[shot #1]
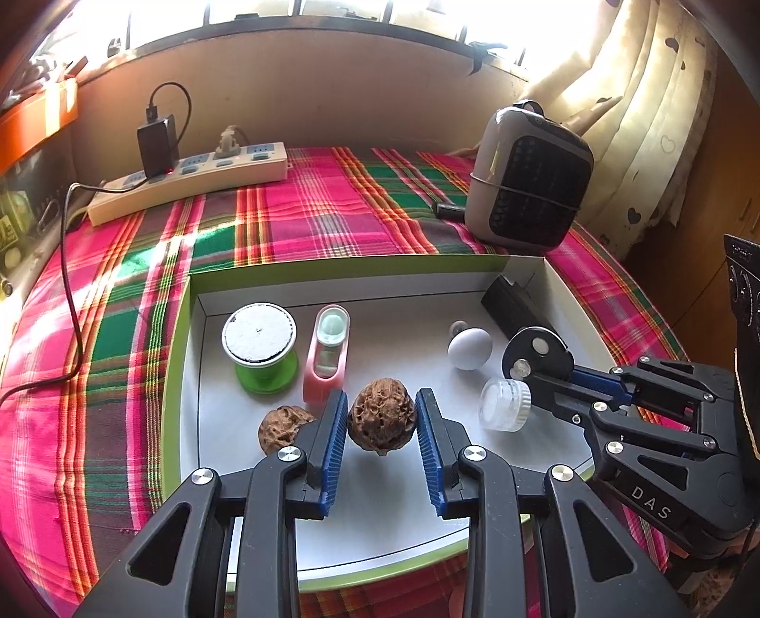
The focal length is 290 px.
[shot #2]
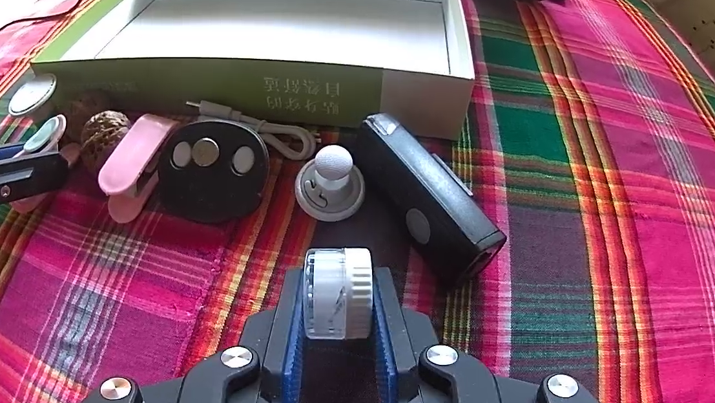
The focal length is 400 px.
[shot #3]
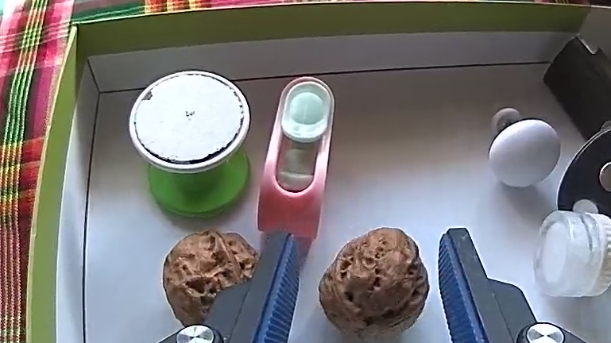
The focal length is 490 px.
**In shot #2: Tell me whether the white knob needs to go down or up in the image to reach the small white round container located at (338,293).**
down

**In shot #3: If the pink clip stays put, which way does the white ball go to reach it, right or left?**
left

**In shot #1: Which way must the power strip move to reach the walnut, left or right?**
right

